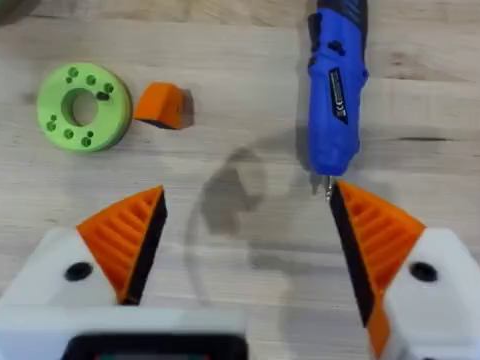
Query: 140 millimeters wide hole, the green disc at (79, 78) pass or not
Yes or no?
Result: Yes.
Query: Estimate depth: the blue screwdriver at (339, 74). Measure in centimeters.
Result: About 32.5 centimeters.
